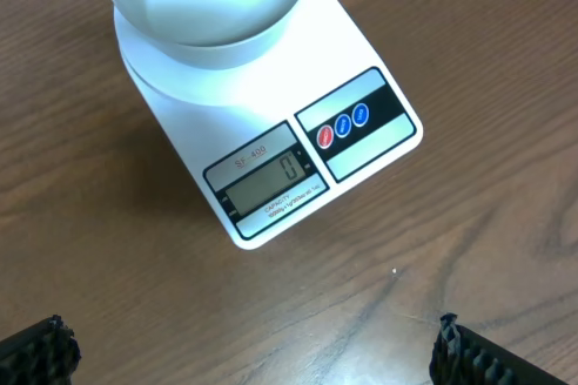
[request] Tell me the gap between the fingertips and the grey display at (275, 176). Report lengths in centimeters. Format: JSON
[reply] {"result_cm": 17.0}
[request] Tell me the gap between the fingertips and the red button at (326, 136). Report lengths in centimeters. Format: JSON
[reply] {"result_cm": 18.9}
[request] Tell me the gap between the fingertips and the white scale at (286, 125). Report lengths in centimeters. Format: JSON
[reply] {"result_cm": 18.7}
